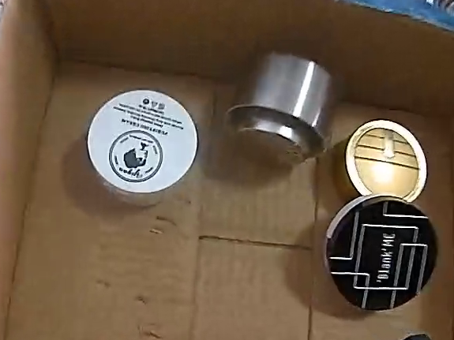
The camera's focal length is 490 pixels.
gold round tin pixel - (385, 153)
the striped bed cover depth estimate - striped bed cover not found
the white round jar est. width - 6.8 centimetres
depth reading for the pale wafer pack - not in this picture
